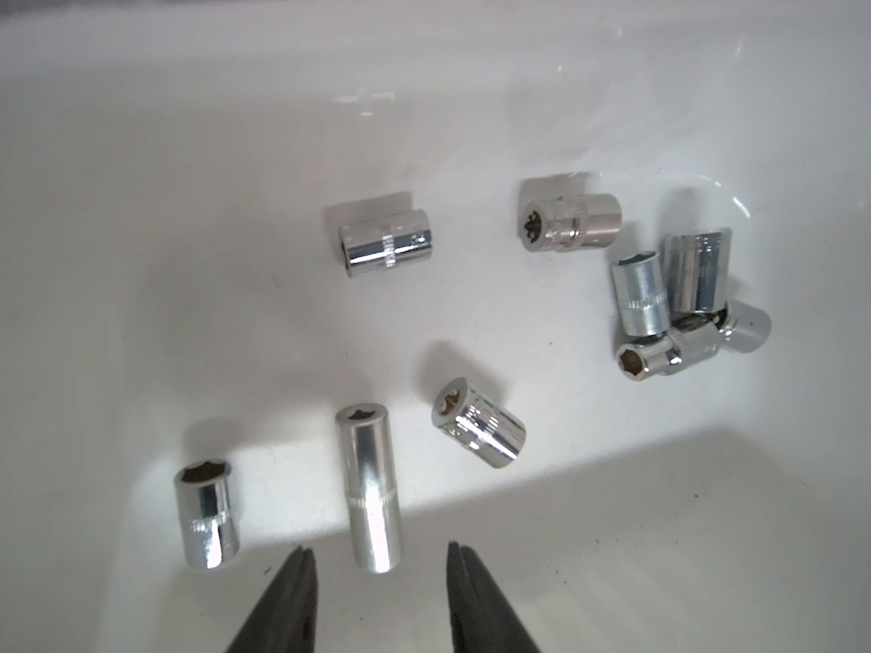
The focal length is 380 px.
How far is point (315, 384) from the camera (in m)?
0.117
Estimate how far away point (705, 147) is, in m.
0.118
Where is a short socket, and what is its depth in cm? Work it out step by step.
Position in the image: (467, 415)
Edge pixels: (439, 394), (518, 454)
Size in the image = sqrt((518 - 439)^2 + (454 - 394)^2) = 99 px
Real size ≈ 3.0 cm
Depth = focal length * real size / size in the image = 380 * 3.0 / 99 = 11.5 cm
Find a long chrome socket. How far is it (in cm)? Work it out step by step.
Position in the image: (362, 419)
Edge pixels: (360, 404), (381, 573)
Size in the image = sqrt((381 - 360)^2 + (573 - 404)^2) = 170 px
Real size ≈ 5.4 cm
Depth = focal length * real size / size in the image = 380 * 5.4 / 170 = 12.1 cm
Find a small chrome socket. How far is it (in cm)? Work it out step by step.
Position in the image: (381, 243)
Edge pixels: (343, 252), (431, 233)
Size in the image = sqrt((431 - 343)^2 + (252 - 233)^2) = 90 px
Real size ≈ 2.5 cm
Depth = focal length * real size / size in the image = 380 * 2.5 / 90 = 10.6 cm
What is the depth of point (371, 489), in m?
0.117
